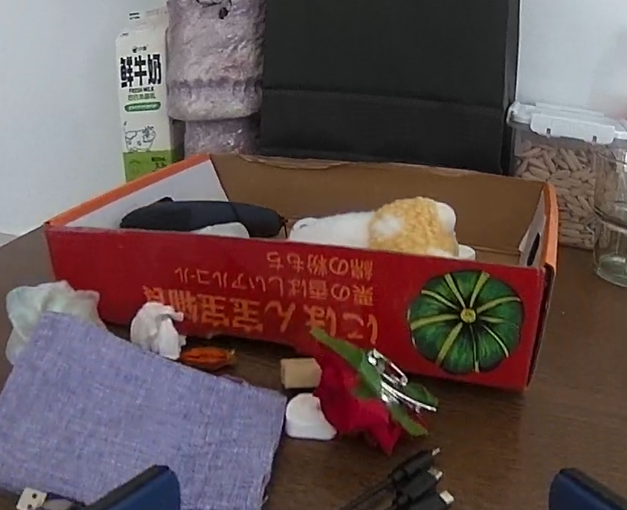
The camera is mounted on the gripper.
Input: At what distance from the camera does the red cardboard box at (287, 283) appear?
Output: 12.1 inches.
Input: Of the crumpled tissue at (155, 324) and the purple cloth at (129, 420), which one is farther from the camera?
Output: The crumpled tissue.
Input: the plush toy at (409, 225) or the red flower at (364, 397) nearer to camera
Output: The red flower.
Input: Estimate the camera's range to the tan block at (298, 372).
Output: 11.8 inches.
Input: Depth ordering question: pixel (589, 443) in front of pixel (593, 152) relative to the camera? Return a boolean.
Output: True
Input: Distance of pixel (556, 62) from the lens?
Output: 21.8 inches.
